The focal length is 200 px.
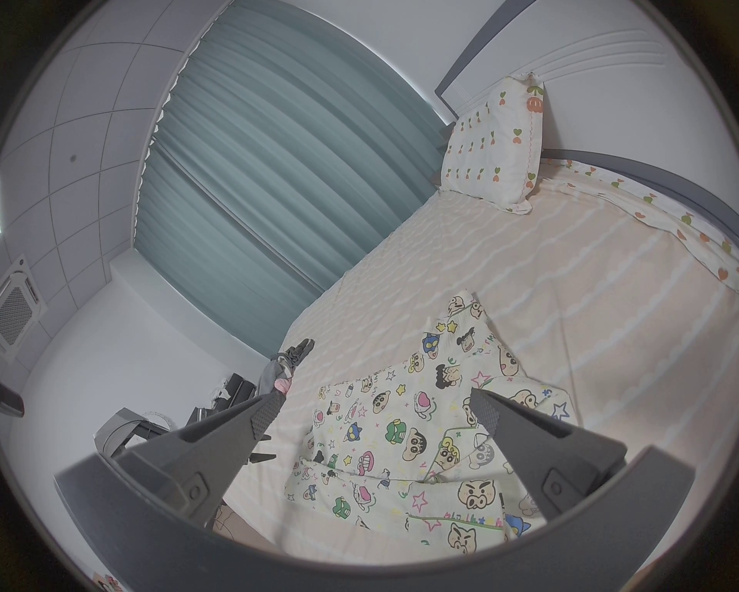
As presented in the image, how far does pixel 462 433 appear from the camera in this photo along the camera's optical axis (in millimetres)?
237

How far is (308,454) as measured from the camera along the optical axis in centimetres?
44.0

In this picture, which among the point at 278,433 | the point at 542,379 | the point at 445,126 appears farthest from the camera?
the point at 445,126

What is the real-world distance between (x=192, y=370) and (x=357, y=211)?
2.698 m

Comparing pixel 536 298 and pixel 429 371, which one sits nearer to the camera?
pixel 536 298

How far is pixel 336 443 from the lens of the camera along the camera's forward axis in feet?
1.346

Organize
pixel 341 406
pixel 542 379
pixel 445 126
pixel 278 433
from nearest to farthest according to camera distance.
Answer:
pixel 542 379
pixel 341 406
pixel 278 433
pixel 445 126

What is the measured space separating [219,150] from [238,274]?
1189mm

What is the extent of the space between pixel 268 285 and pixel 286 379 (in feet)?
4.204

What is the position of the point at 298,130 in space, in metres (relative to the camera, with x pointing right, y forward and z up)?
(-0.504, 1.115, 1.180)

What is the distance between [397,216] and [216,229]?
5.506 feet

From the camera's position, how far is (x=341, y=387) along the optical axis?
54.2 centimetres

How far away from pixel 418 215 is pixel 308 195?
34.84 inches

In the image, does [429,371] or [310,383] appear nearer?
[429,371]

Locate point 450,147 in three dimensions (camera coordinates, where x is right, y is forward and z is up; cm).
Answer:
(39.0, 77.8, 71.2)

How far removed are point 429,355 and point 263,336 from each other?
2513 mm

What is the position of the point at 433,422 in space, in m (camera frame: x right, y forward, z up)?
(0.106, 0.283, -0.206)

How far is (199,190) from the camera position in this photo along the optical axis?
1.337m

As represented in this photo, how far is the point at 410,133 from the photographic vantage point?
112.7cm

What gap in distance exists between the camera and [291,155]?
1.222 metres

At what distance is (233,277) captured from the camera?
6.087 feet

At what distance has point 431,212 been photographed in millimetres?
907

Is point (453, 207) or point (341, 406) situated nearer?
point (341, 406)
